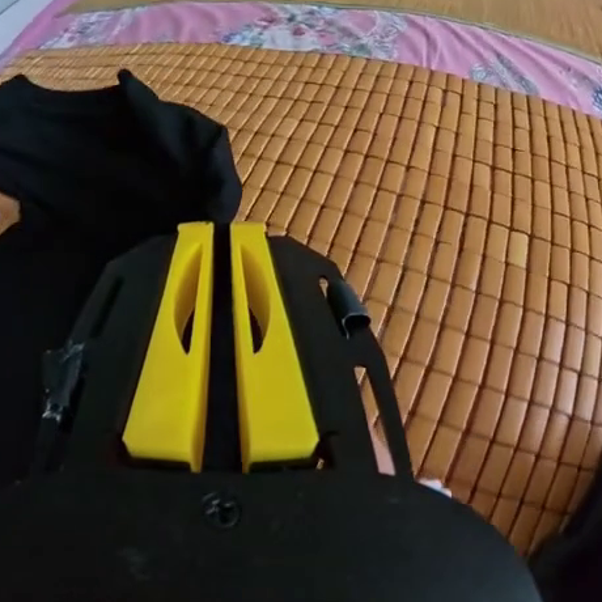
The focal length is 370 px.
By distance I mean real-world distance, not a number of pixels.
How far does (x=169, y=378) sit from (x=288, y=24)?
70.0 cm

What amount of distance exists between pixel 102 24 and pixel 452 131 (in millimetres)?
883

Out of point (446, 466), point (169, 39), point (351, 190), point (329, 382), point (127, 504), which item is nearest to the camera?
point (127, 504)

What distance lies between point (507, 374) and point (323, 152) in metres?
0.308

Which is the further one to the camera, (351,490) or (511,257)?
(511,257)

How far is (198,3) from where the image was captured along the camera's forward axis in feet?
2.049

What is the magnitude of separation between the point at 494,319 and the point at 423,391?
0.094 meters

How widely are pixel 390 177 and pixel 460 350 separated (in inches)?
7.71

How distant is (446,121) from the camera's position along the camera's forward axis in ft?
1.370

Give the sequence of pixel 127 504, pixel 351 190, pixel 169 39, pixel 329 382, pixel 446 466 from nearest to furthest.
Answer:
pixel 127 504
pixel 329 382
pixel 446 466
pixel 351 190
pixel 169 39

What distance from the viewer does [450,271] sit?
13.69 inches

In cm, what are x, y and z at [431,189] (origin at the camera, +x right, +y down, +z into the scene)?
(14.6, -11.5, 38.2)

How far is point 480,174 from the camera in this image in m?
0.384

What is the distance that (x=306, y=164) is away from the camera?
0.408 meters

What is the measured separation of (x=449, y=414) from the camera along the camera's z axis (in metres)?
0.303

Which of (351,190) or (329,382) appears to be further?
(351,190)

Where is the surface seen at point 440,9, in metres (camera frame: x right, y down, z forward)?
(0.295, -0.515, 0.530)

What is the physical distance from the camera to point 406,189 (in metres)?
0.384

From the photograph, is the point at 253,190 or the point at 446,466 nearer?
the point at 446,466

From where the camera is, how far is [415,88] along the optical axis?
1.450ft

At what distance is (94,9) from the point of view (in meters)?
0.709

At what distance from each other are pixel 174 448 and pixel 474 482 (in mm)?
303

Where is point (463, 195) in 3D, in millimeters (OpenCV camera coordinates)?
(181, -105, 375)
